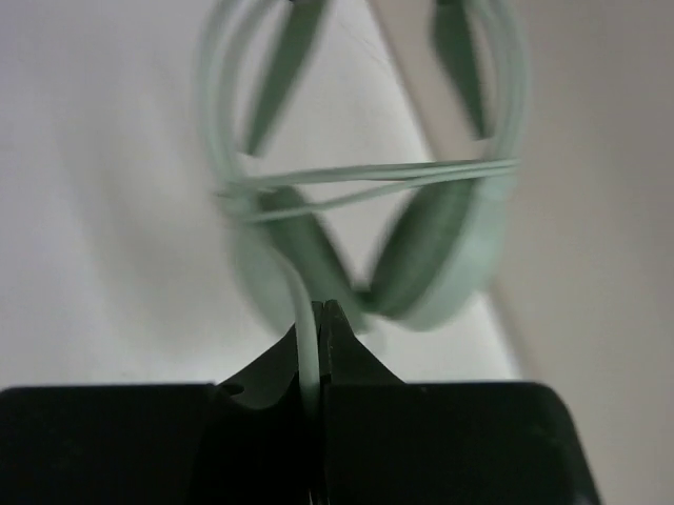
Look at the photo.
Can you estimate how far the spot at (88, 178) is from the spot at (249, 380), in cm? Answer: Approximately 42.8 cm.
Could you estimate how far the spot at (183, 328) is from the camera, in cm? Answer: It's 42.9 cm away.
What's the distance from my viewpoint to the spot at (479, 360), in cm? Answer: Roughly 61.0 cm from the viewpoint.
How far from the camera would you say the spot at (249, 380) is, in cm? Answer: 7.9 cm, roughly.
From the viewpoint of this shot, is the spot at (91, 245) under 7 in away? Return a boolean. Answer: false
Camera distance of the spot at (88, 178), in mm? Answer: Somewhere near 420 mm.
